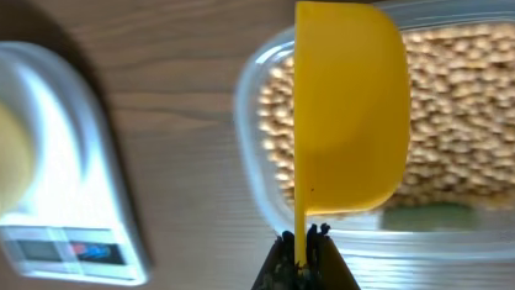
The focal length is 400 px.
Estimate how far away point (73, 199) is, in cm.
32.8
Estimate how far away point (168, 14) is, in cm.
28.3
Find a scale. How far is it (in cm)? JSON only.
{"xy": [68, 233], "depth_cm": 35.0}
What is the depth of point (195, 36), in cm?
28.1
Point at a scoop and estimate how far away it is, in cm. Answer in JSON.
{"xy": [350, 53], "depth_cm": 10.6}
